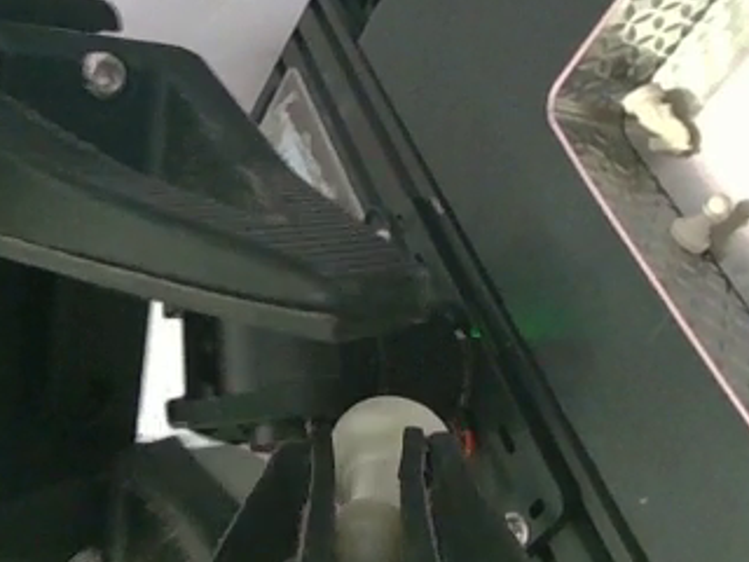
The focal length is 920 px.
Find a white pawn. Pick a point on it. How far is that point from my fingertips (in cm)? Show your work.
Where the fingertips would meet: pixel (365, 481), depth ≈ 9.6 cm
White pawn: pixel (693, 228), depth ≈ 34.7 cm
Ahead = object depth - fingertip depth = 34.7 - 9.6 = 25.1 cm
Right of the fingertips ≈ 13.2 cm
Down from the fingertips ≈ -0.8 cm
Straight-line distance = sqrt(ahead^2 + right^2 + down^2) = sqrt(25.1^2 + 13.2^2 + (-0.8)^2) = 28.4 cm
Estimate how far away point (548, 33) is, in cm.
45.8
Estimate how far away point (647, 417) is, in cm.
37.5
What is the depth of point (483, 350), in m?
0.450
